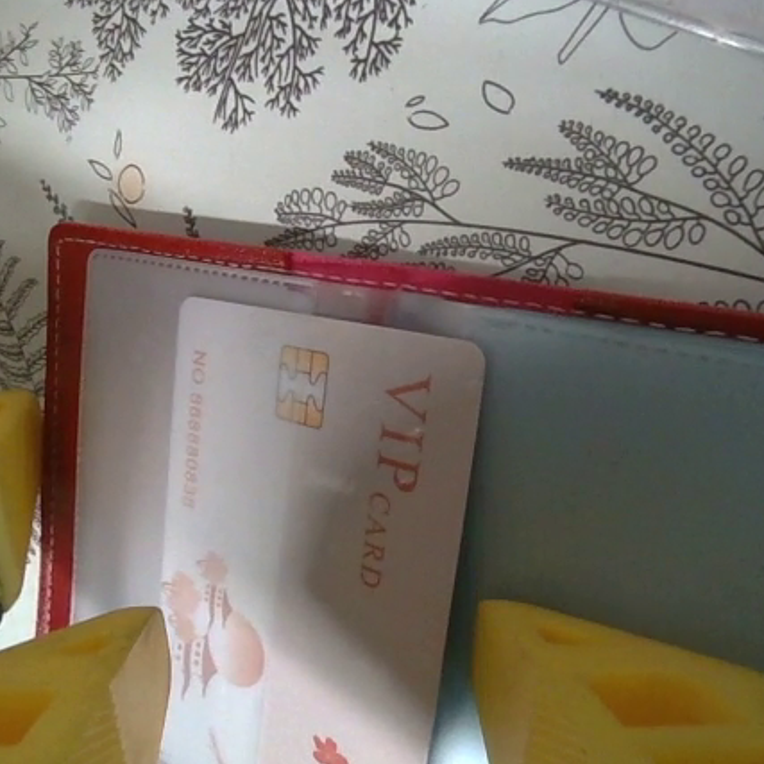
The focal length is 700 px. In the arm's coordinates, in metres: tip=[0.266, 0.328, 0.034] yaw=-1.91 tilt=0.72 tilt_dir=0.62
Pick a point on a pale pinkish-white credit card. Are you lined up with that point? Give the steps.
Pale pinkish-white credit card: at (326, 514)
Spot straight below the gripper: (378, 601)
Gap right in the picture ~ -0.009 m
Gap up in the picture ~ 0.013 m
Picture right, in the arm's axes = (cos(yaw), sin(yaw)) = (cos(-1.91), sin(-1.91)) = (-0.333, -0.943)
Picture up, in the arm's axes = (-sin(yaw), cos(yaw)) = (0.943, -0.333)
Move = gap right * picture right + gap up * picture up = -0.009 * (-0.333, -0.943) + 0.013 * (0.943, -0.333) = (0.015, 0.004) m
Goal = tip + move = (0.266, 0.328) + (0.015, 0.004) = (0.281, 0.332) m
Distance to move = sqrt(0.015**2 + 0.004**2) = 0.016 m
Lined up (within 0.02 m)? 0.016 < 0.02, so yes
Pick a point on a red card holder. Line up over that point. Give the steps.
Red card holder: at (67, 407)
Spot straight below the gripper: (378, 601)
Gap right in the picture ~ -0.071 m
Gap up in the picture ~ 0.027 m
Picture right, in the arm's axes = (cos(yaw), sin(yaw)) = (cos(-1.91), sin(-1.91)) = (-0.333, -0.943)
Picture up, in the arm's axes = (-sin(yaw), cos(yaw)) = (0.943, -0.333)
Move = gap right * picture right + gap up * picture up = -0.071 * (-0.333, -0.943) + 0.027 * (0.943, -0.333) = (0.049, 0.058) m
Goal = tip + move = (0.266, 0.328) + (0.049, 0.058) = (0.315, 0.386) m
Distance to move = sqrt(0.049**2 + 0.058**2) = 0.076 m
Lined up already (within 0.02 m)? 0.076 >= 0.02, so no
